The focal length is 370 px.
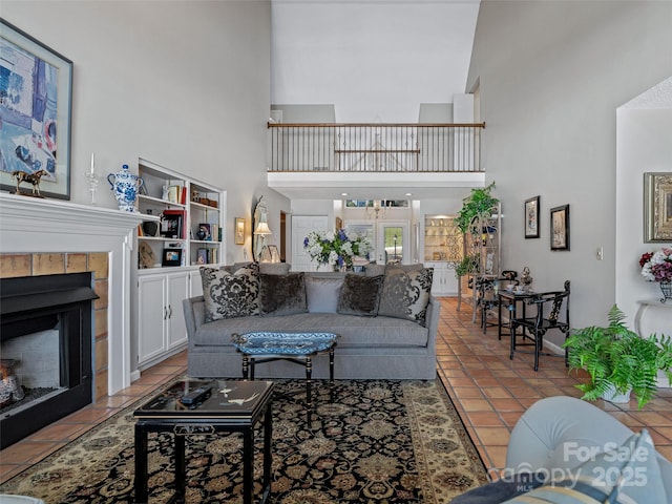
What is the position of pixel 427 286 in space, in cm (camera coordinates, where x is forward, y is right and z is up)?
(351, 87, -32)

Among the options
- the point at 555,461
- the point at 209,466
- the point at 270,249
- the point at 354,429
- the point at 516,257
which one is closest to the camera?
the point at 555,461

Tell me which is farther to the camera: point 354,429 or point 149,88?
point 149,88

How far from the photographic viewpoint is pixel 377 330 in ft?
10.7

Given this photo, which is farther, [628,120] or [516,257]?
[516,257]

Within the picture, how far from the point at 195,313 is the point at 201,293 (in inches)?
49.5

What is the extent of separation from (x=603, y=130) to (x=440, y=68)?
252 inches

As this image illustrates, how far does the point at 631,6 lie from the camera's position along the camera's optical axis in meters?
2.93

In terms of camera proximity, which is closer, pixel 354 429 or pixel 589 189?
pixel 354 429

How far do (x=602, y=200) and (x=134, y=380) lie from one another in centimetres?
449

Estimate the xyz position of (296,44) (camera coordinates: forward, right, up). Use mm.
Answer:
(8438, -902, 4749)

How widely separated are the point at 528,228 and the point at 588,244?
55.2 inches

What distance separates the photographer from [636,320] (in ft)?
10.0

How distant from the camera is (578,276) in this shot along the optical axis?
12.2 ft

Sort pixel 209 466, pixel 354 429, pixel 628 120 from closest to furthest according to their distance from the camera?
pixel 209 466
pixel 354 429
pixel 628 120

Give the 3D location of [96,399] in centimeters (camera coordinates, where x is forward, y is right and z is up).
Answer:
(280, -182, -112)

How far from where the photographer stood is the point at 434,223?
9414mm

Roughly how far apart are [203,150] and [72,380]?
3.05 m

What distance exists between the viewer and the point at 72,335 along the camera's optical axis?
266cm

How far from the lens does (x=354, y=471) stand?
1.92 m

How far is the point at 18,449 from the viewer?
2.13 m

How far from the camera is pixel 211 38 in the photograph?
15.9 feet

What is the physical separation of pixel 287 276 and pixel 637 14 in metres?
3.67
